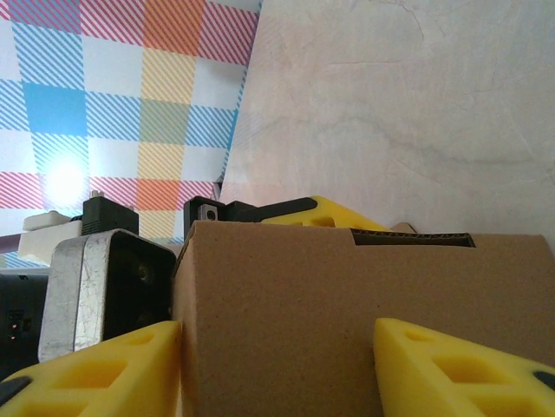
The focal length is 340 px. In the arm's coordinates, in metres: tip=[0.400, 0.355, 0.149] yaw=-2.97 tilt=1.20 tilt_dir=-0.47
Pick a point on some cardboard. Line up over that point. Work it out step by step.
Cardboard: pixel (278, 304)
Where the gripper would land: (554, 302)
Gap right in the picture ≈ 0.003 m
Gap up in the picture ≈ 0.010 m
Picture right, in the arm's axes = (cos(yaw), sin(yaw)) = (cos(-2.97), sin(-2.97)) = (-0.985, -0.171)
Picture up, in the arm's axes = (-sin(yaw), cos(yaw)) = (0.171, -0.985)
Move = gap right × picture right + gap up × picture up = 0.003 × (-0.985, -0.171) + 0.010 × (0.171, -0.985) = (-0.001, -0.010) m
Target = tip + move = (0.400, 0.355) + (-0.001, -0.010) = (0.399, 0.345) m
Length of the move = √((-0.001)² + (-0.010)²) = 0.010 m
Lined up before moving (within 0.02 m)? 0.010 < 0.02, so yes
